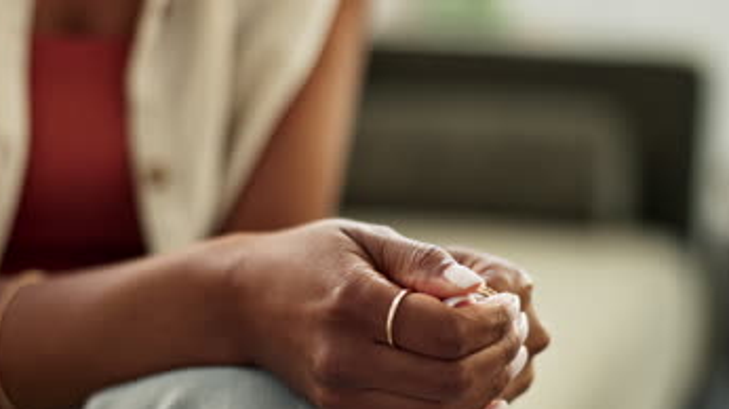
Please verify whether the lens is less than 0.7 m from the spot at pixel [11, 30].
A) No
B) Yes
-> A
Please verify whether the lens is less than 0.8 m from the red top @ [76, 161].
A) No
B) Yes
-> A
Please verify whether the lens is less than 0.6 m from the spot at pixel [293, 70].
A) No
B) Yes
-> A
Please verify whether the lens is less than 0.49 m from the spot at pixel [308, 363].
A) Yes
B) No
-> B
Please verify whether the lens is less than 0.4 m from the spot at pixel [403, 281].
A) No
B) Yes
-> A
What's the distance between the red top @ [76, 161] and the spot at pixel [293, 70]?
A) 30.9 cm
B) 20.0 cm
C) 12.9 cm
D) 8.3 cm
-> C
